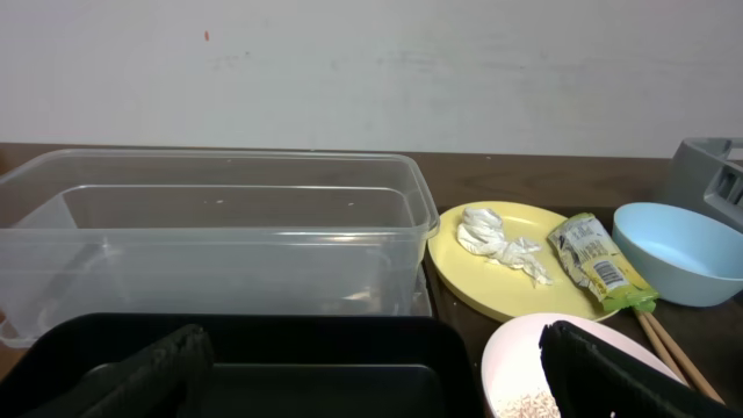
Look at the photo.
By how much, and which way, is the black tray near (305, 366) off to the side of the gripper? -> 4.8 cm to the left.
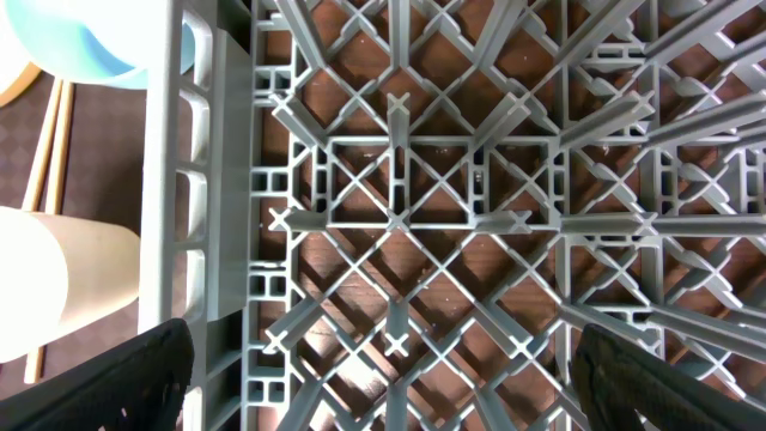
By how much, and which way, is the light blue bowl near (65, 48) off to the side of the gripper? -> 20.5 cm to the left.
